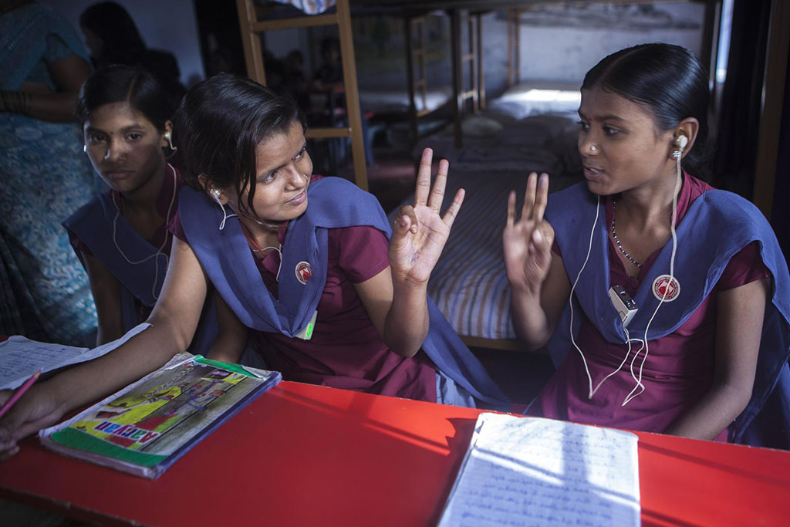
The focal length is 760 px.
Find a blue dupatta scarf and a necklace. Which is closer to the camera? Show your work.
Blue dupatta scarf: pixel (132, 273), depth ≈ 126.4 cm
Necklace: pixel (618, 238), depth ≈ 106.2 cm
Depths: 106.2 < 126.4
Closer to the camera: necklace
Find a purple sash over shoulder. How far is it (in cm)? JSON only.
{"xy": [314, 251], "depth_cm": 102.4}
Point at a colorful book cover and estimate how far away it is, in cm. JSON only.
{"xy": [160, 416], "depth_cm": 80.2}
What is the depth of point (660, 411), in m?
1.010
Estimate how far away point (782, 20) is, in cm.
116.0
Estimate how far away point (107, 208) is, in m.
1.258
